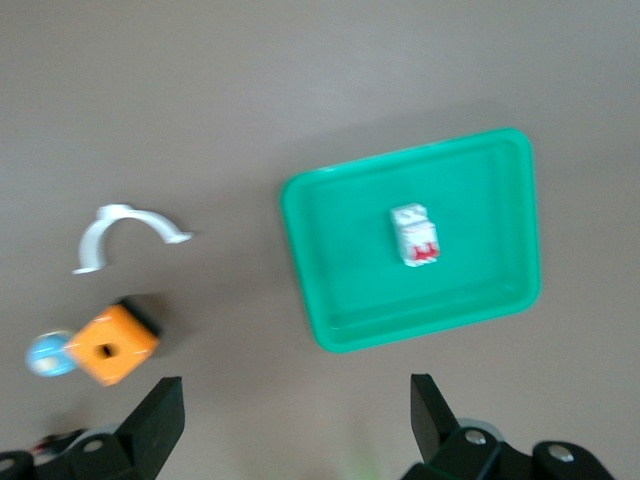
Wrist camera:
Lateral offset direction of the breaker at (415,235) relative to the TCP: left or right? Right
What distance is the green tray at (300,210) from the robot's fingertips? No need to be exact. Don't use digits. Three hundred sixty-eight millimetres
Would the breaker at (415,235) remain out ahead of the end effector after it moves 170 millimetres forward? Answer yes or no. Yes
